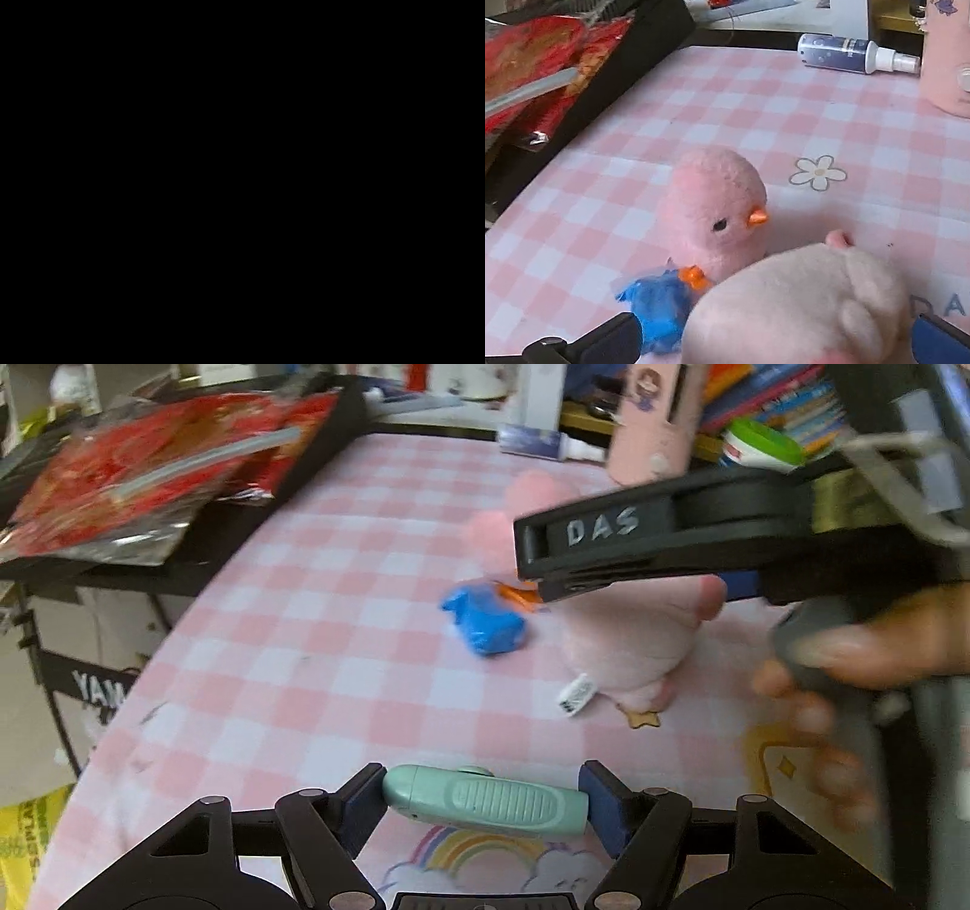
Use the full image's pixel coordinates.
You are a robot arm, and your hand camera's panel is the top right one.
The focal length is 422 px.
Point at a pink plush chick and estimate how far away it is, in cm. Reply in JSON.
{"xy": [714, 212], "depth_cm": 18.9}
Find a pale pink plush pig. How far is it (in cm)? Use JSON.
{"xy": [796, 332], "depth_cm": 13.2}
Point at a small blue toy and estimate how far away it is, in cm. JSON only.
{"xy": [658, 307], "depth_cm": 21.2}
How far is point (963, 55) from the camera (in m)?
0.289
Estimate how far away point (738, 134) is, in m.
0.345
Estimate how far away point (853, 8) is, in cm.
37.8
